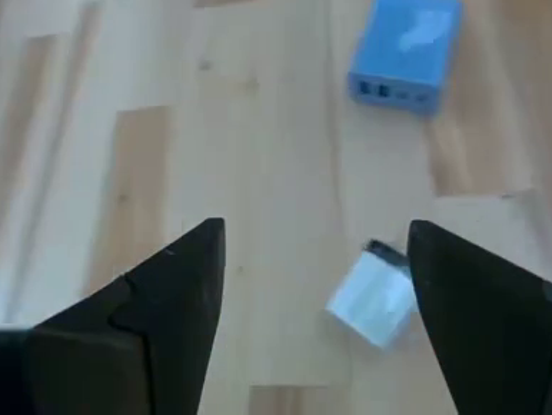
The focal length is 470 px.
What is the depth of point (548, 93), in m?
0.23
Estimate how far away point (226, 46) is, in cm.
28.7
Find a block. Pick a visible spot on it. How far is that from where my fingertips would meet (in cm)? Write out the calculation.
Where the fingertips would meet: pixel (318, 239), depth ≈ 10.9 cm
Block: pixel (405, 50), depth ≈ 22.4 cm
Forward = object depth - fingertip depth = 22.4 - 10.9 = 11.5 cm
Right of the fingertips ≈ 5.3 cm
Down from the fingertips ≈ -7.1 cm
Straight-line distance = sqrt(forward^2 + right^2 + down^2) = sqrt(11.5^2 + 5.3^2 + (-7.1)^2) = 14.5 cm
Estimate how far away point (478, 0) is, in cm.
26.1
